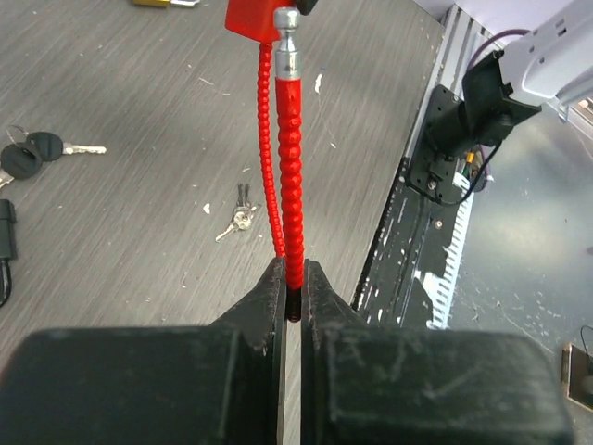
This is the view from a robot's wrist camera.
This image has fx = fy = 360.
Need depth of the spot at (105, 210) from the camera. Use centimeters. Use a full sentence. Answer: From the lens, the spot at (105, 210) is about 33.9 centimeters away.
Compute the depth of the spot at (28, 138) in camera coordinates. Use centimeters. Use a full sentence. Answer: The depth of the spot at (28, 138) is 32.0 centimeters.
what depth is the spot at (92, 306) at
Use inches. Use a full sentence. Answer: The spot at (92, 306) has a depth from the camera of 12.4 inches.
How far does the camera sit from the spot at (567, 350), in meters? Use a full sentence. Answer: The spot at (567, 350) is at a depth of 0.525 meters.
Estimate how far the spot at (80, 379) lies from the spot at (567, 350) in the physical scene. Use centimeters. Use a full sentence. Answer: Measured in 3D, the distance from the spot at (567, 350) to the spot at (80, 379) is 66.8 centimeters.
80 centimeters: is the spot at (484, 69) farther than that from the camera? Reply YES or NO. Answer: NO
